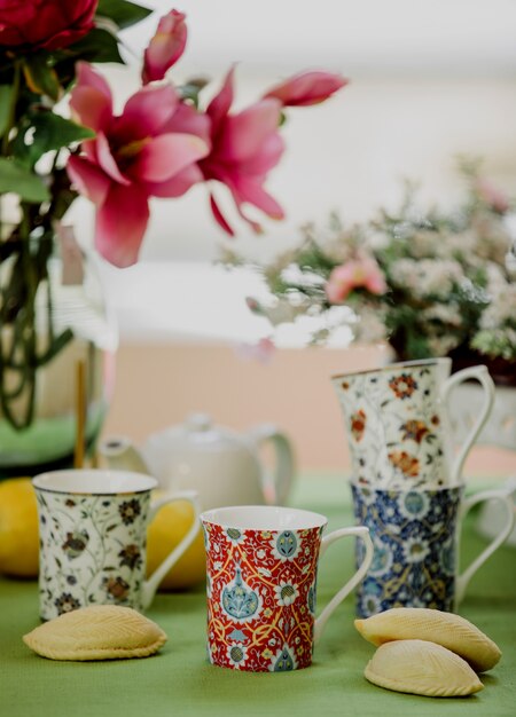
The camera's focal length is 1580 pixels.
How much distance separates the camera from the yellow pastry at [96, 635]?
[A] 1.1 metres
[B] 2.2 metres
A
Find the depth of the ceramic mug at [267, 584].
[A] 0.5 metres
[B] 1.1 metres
B
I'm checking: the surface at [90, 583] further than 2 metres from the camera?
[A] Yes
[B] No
B
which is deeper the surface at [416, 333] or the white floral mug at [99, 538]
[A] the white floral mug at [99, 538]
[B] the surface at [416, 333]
B
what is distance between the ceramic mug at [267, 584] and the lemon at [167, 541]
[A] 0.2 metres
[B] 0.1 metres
A
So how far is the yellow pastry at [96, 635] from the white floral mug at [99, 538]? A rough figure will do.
0.1 metres.
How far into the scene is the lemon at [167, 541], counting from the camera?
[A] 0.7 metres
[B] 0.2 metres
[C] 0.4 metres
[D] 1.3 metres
D
